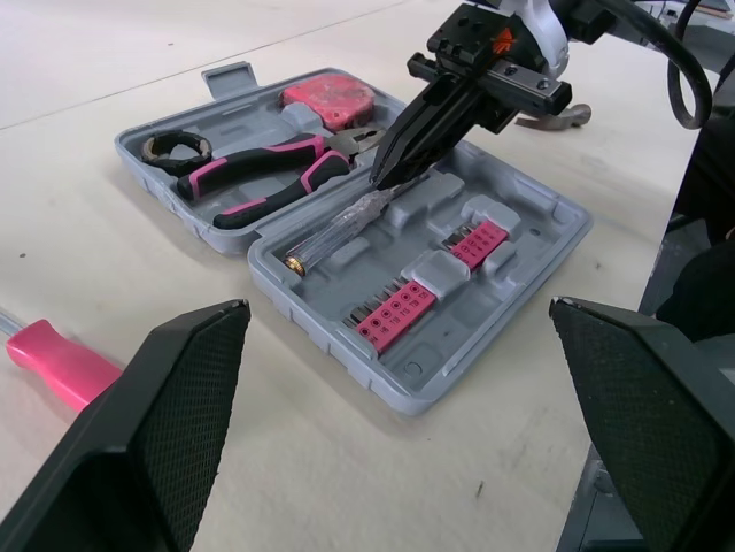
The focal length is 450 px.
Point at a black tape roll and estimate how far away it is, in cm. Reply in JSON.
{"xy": [162, 143], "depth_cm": 28.7}
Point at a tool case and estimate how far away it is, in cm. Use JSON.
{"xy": [471, 189], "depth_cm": 31.3}
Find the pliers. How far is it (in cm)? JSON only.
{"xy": [330, 155], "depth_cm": 29.2}
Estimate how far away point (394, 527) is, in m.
0.171
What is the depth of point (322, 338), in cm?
20.6
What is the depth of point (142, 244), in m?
0.248
